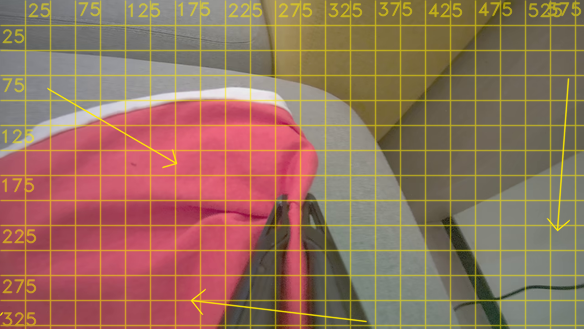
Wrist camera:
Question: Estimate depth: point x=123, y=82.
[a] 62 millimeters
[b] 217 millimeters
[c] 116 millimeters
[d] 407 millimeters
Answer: [b] 217 millimeters

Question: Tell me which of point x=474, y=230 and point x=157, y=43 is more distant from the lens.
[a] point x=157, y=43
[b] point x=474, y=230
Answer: [b] point x=474, y=230

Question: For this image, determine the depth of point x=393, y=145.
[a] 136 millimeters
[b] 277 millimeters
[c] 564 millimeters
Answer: [c] 564 millimeters

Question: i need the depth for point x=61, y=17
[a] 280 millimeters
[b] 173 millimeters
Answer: [a] 280 millimeters

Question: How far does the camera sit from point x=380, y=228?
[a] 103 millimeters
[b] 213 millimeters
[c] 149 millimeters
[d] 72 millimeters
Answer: [b] 213 millimeters

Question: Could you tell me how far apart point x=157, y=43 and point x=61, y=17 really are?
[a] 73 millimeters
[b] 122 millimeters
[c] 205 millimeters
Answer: [b] 122 millimeters

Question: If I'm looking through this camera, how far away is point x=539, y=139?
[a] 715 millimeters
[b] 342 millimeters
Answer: [b] 342 millimeters

